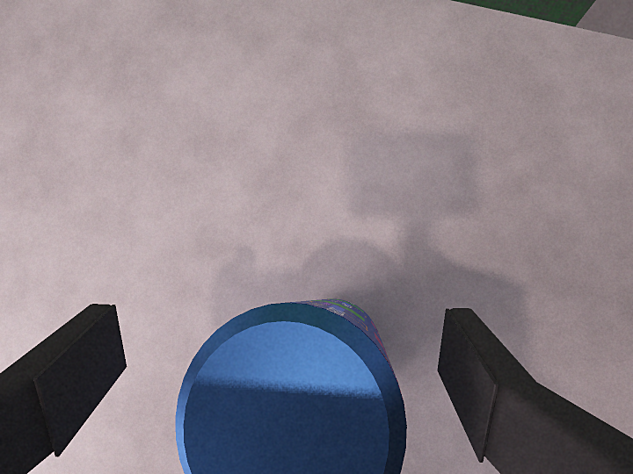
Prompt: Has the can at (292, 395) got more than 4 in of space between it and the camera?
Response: no

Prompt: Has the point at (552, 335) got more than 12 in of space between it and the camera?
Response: no

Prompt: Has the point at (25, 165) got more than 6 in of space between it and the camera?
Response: yes

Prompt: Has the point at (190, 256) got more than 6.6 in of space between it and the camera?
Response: yes

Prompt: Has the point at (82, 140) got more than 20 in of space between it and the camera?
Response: no

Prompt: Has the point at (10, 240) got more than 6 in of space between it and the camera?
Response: yes

